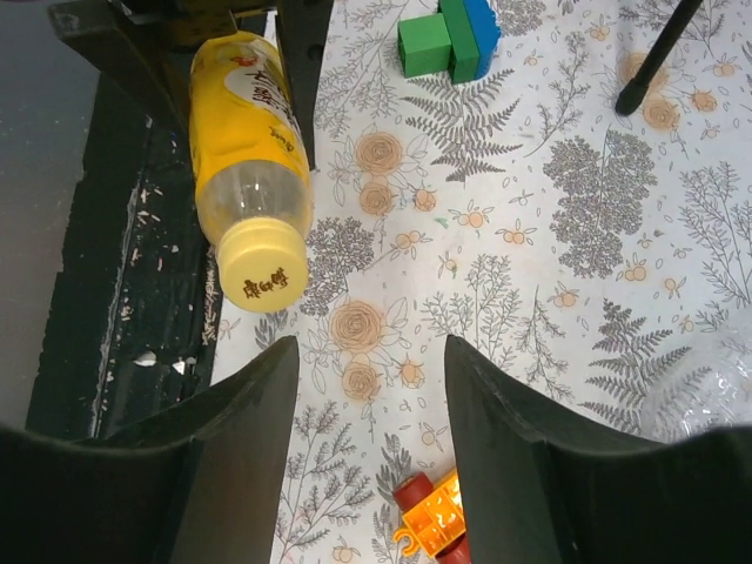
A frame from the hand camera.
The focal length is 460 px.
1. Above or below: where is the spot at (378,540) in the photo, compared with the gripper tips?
In the photo, the spot at (378,540) is below the gripper tips.
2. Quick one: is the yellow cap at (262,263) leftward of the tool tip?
Yes.
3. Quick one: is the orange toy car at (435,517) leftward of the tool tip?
No.
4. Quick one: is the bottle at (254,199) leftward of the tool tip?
Yes.
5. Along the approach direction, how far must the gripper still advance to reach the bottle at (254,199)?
Roughly 52mm ahead of the tips.
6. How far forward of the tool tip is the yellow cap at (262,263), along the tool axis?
Approximately 22mm.
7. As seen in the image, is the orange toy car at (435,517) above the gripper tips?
No.
